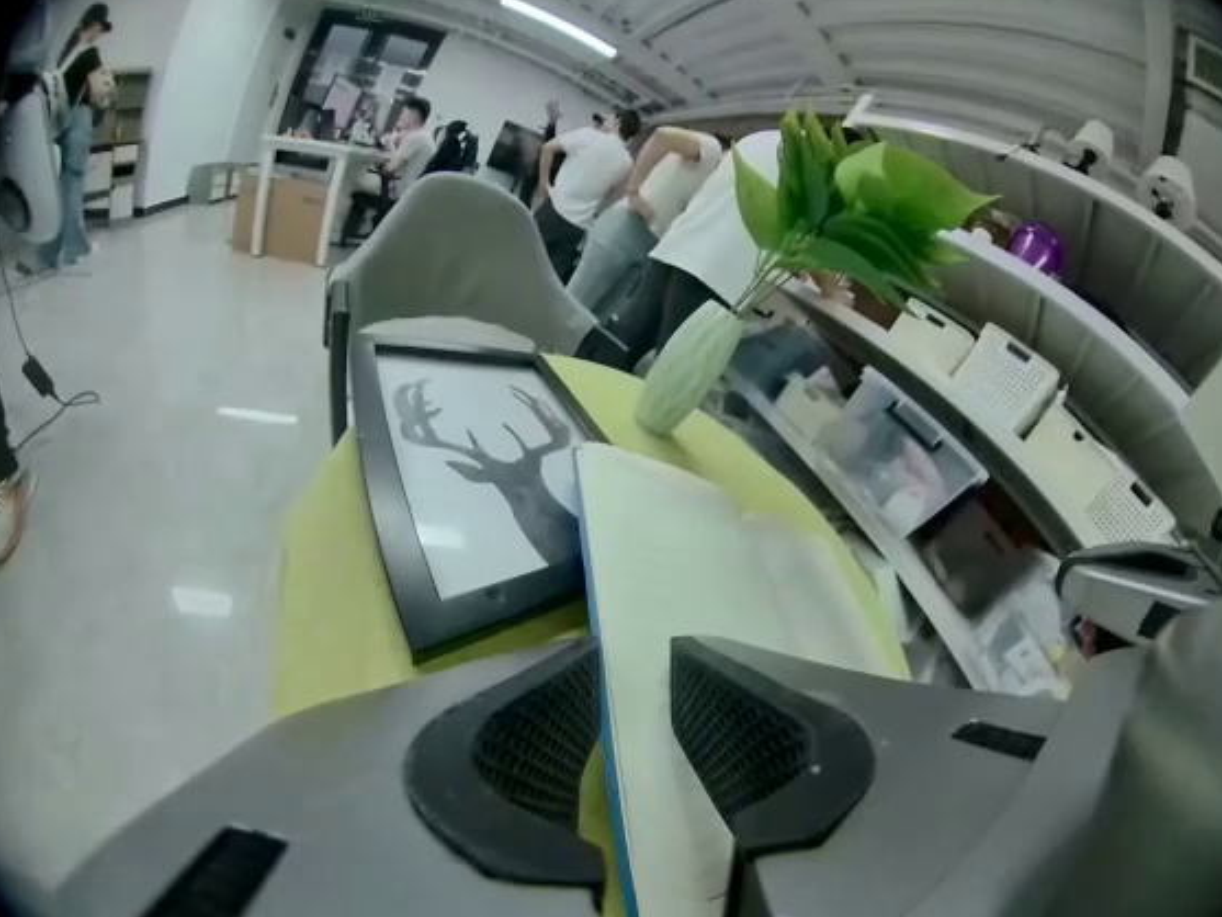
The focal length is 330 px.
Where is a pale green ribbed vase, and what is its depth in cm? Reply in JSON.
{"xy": [694, 358], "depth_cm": 26.4}
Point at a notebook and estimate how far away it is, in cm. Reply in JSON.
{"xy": [674, 558], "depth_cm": 14.2}
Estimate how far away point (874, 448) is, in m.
0.818
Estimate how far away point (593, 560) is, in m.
0.126
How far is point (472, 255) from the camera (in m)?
0.548
